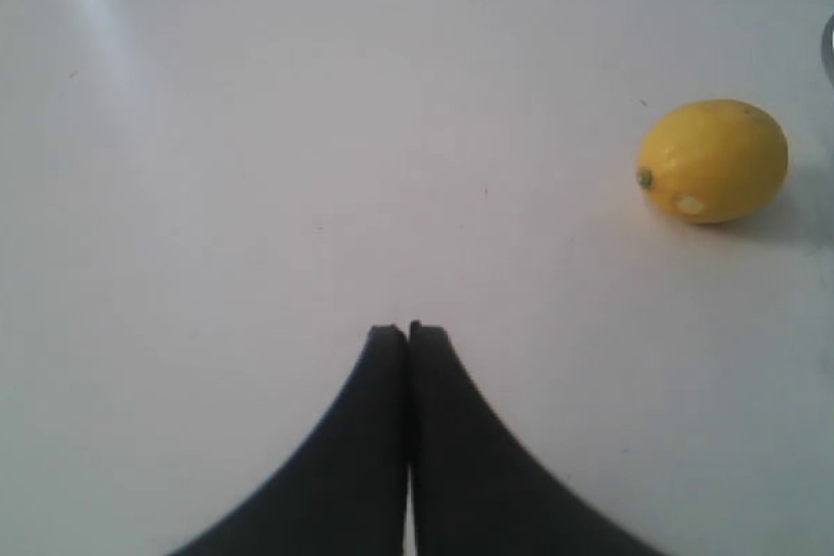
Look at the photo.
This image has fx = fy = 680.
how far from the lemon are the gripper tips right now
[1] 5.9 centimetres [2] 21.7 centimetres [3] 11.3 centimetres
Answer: [2]
